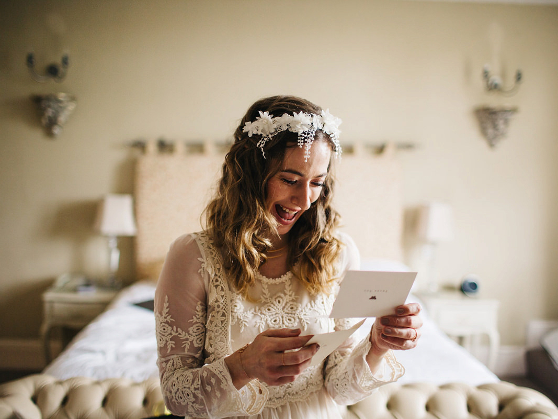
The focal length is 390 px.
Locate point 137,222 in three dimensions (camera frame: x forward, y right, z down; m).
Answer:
(2.96, -1.08, 0.10)

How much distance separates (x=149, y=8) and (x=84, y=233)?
5.87 feet

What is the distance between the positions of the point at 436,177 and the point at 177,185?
6.72 ft

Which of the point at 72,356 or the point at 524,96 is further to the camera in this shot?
the point at 524,96

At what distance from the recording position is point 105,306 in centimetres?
278

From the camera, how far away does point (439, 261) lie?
3.15 m

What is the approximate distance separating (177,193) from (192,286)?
2.11 meters

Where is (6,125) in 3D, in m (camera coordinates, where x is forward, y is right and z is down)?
(2.93, -2.05, -0.63)

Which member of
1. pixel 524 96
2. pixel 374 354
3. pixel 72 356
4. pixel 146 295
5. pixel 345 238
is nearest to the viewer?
pixel 374 354

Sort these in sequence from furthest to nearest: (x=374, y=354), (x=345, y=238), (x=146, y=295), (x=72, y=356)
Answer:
(x=146, y=295) > (x=72, y=356) > (x=345, y=238) > (x=374, y=354)

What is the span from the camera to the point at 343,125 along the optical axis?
10.0 feet

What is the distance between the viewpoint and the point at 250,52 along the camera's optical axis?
3.00 meters

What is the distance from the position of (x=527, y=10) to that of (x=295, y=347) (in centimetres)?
348

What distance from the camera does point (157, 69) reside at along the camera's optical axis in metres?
2.98

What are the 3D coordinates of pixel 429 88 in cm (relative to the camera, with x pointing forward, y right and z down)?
(305, 118, -96)

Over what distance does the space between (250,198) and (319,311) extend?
362 mm

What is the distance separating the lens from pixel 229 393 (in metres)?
0.85

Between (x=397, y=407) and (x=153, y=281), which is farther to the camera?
(x=153, y=281)

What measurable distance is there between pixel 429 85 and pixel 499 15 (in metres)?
0.76

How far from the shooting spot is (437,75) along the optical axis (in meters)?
3.05

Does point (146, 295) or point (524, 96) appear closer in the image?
point (146, 295)

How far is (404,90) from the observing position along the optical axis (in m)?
3.05

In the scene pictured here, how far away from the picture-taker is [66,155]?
2.97m
